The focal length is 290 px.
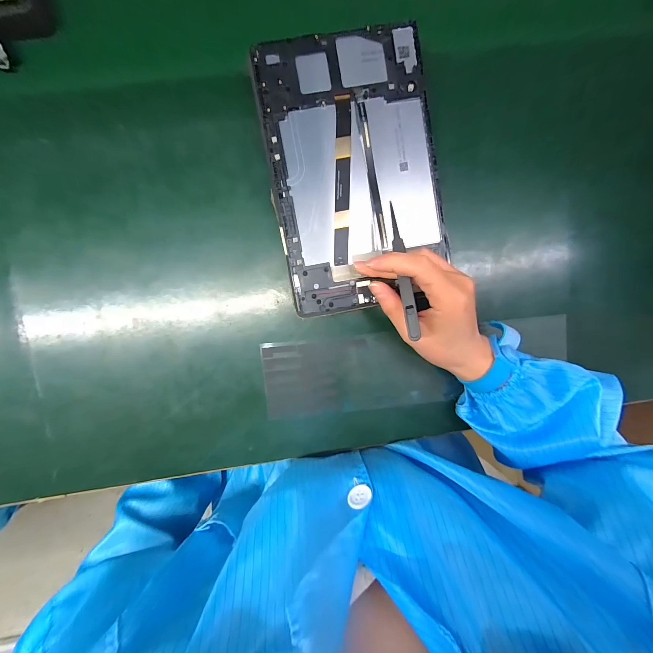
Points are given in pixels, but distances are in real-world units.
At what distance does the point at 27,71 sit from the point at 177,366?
0.307 metres

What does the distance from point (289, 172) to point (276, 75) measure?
83 millimetres

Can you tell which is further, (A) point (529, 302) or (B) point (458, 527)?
(A) point (529, 302)

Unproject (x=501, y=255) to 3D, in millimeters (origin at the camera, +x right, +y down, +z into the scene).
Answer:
(185, -76, 311)

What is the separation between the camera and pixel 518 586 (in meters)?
0.170

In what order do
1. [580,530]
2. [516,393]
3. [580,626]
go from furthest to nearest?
[516,393]
[580,530]
[580,626]

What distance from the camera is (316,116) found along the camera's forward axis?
26.6 centimetres

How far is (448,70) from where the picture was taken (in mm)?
334

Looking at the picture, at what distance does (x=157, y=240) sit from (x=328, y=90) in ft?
0.712

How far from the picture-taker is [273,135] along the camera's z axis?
0.264 m

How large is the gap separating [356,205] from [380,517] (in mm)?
262

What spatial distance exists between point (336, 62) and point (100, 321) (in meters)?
0.333

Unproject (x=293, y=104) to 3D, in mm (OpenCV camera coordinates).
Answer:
(-30, -200, 263)

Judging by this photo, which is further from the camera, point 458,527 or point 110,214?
point 110,214

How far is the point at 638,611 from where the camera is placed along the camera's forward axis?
15.3 centimetres

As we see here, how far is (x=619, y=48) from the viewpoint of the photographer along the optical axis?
0.304m

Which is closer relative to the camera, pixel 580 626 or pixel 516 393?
pixel 580 626

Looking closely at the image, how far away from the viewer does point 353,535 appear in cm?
19.7

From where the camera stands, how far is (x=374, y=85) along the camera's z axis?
0.266m

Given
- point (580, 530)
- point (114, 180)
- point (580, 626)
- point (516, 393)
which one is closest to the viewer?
point (580, 626)

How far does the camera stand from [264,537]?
0.214m

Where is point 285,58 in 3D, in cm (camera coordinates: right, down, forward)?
(-3.7, -23.9, 26.1)

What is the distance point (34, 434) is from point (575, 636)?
464mm
